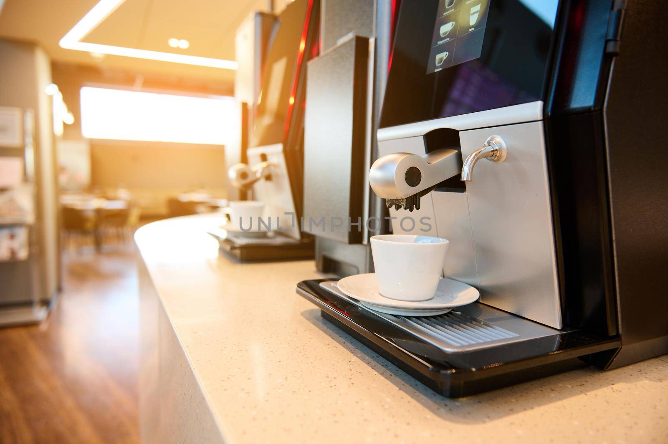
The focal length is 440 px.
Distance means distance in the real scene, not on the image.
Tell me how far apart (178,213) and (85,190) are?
212 cm

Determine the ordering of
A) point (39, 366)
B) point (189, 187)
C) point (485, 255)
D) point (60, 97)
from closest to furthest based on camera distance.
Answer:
point (485, 255)
point (39, 366)
point (60, 97)
point (189, 187)

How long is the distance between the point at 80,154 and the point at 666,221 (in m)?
9.64

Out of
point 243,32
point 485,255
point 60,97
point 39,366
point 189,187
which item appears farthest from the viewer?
point 189,187

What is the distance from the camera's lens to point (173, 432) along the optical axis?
55 centimetres

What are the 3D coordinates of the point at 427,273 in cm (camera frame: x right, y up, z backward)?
(11, -6, -50)

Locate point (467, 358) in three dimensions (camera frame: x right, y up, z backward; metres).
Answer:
(0.12, -0.12, -0.39)

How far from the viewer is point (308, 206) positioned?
945 mm

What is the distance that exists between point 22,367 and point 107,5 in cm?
219

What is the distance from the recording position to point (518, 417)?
0.37 meters

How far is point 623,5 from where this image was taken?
41cm

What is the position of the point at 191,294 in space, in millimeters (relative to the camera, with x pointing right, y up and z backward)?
(-239, -122, -738)

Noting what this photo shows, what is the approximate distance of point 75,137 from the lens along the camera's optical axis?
27.3 ft

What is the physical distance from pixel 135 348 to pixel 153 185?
777 cm

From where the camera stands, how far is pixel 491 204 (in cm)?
53

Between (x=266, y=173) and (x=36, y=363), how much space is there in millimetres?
2015

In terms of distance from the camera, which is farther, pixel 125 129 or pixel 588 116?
pixel 125 129

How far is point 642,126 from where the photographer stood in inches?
18.1

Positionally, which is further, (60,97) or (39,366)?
(60,97)

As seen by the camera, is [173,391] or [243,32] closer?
[173,391]

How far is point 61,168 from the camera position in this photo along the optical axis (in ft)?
27.2

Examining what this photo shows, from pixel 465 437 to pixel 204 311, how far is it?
427 mm

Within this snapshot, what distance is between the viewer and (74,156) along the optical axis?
8.39 meters
